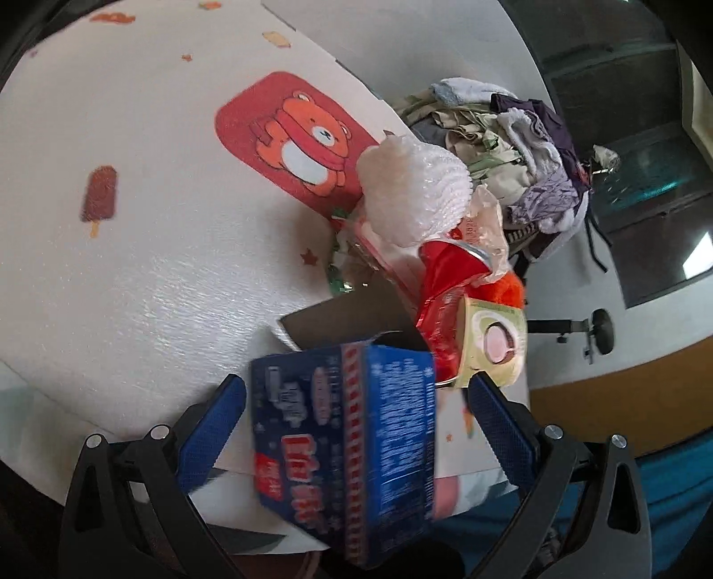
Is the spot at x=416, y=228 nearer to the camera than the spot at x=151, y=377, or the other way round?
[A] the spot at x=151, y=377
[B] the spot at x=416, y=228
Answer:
[A]
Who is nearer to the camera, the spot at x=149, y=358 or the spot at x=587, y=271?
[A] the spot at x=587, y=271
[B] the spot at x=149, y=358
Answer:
[B]
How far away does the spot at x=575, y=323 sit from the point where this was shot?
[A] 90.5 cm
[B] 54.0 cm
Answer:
[A]
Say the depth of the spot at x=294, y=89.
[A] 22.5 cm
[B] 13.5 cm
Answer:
[A]
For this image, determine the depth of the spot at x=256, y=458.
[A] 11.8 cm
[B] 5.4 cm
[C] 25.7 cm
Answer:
[A]
